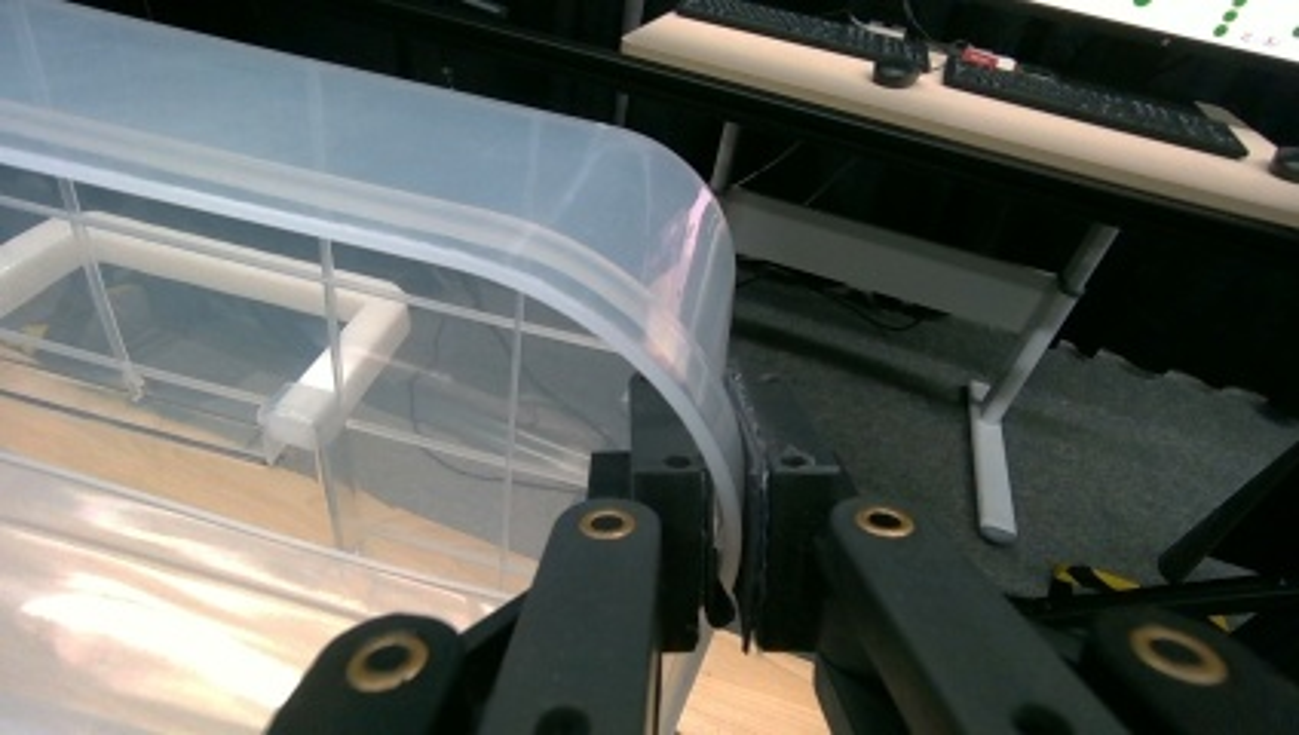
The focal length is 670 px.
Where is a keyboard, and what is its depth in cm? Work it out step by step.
Pixel: (1174, 124)
Edges: (948, 67), (1237, 139)
Span in the image = √((1237 - 948)² + (139 - 67)²) = 298 px
True span ≈ 43.8 cm
Depth = focal length · true span / span in the image = 670 · 43.8 / 298 = 98.5 cm
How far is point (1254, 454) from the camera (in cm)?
165.5
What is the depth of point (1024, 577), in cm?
125.9
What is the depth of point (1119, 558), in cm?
132.6
